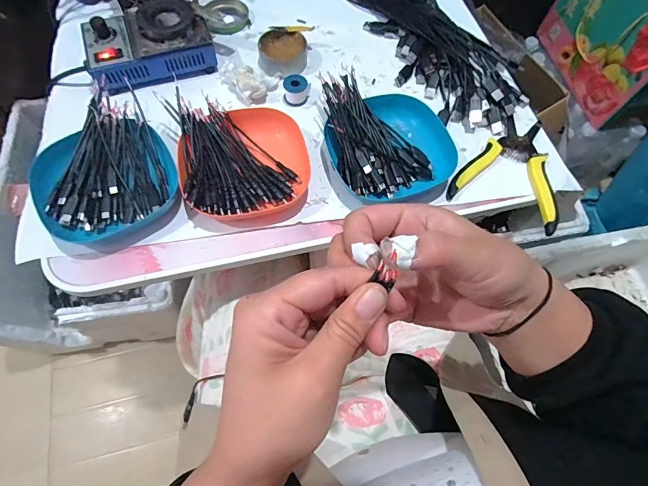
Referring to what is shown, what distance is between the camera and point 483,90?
1.541 feet

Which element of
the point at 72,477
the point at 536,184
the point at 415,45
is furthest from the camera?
the point at 72,477

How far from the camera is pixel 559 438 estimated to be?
27.6 centimetres

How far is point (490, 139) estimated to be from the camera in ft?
1.521

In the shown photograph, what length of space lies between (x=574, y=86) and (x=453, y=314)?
0.922m

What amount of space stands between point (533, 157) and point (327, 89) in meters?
0.258

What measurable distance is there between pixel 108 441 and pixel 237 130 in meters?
0.732

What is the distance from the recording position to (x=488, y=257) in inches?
8.43

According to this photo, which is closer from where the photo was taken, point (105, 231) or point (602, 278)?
point (105, 231)

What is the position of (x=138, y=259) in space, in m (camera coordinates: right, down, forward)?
(-0.191, 0.017, 0.396)

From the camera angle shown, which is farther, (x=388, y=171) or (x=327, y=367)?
(x=388, y=171)

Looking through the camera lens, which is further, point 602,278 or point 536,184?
point 602,278

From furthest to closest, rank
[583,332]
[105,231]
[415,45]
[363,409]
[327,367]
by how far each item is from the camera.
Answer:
[415,45]
[105,231]
[363,409]
[583,332]
[327,367]

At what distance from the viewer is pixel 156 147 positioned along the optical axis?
43.1 centimetres

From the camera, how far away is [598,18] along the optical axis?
80.0 cm

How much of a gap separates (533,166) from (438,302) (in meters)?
0.295

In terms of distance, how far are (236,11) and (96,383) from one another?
2.563 feet

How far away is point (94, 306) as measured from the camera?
678mm

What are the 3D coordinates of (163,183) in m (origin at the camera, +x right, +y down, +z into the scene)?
(-0.176, -0.065, 0.423)

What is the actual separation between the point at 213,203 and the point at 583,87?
2.970 ft

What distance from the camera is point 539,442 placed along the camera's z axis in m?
0.281

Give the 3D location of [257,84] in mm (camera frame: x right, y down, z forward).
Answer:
(-82, -195, 473)

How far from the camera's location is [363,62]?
0.530 metres
